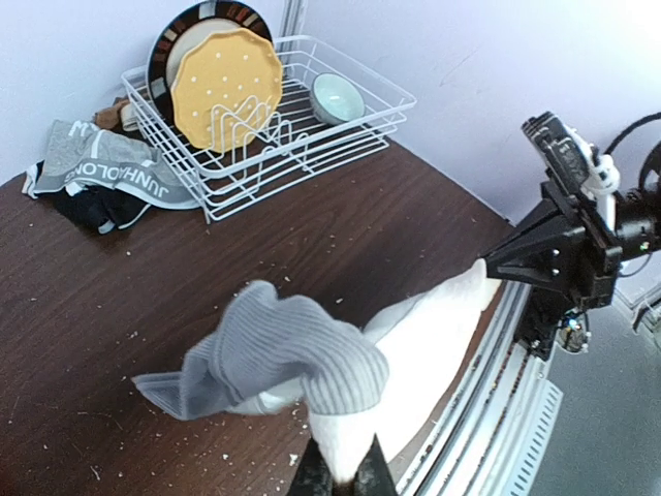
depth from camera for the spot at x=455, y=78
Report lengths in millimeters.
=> 582 millimeters
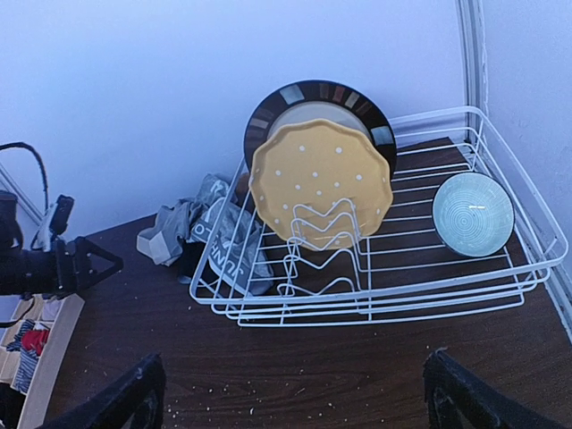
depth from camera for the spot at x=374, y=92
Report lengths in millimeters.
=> 515 millimeters
